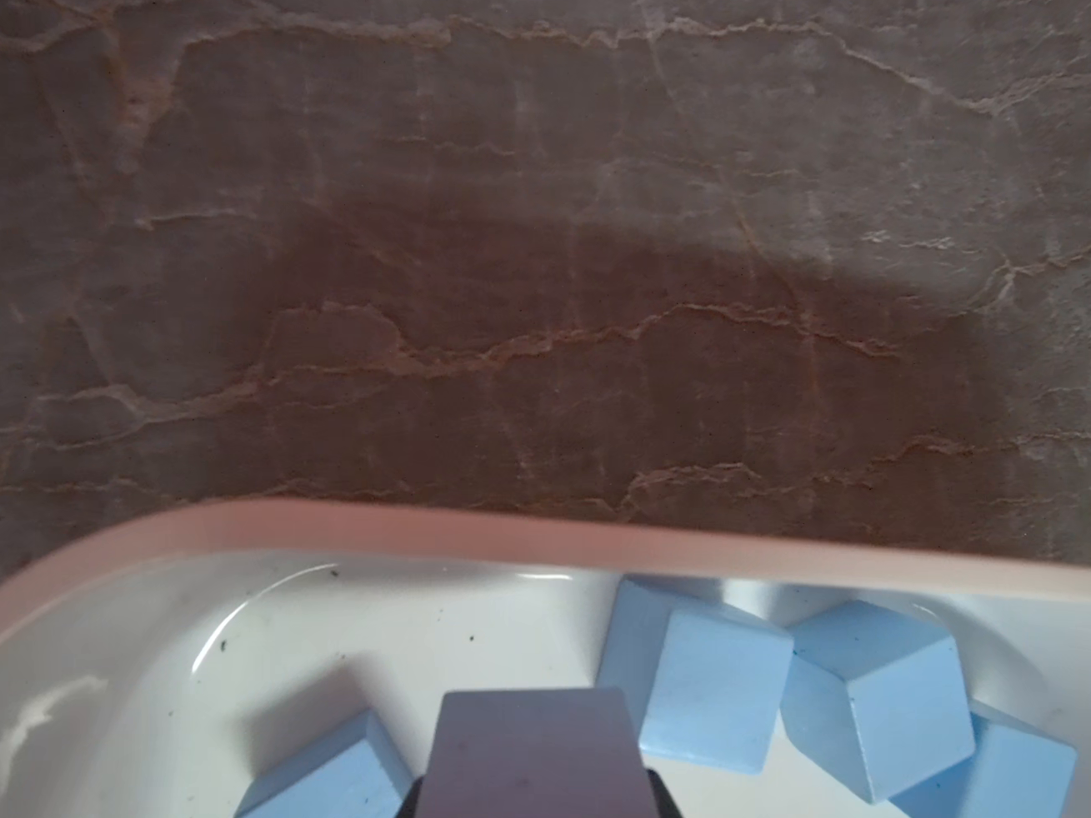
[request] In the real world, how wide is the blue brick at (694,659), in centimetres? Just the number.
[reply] 3.9
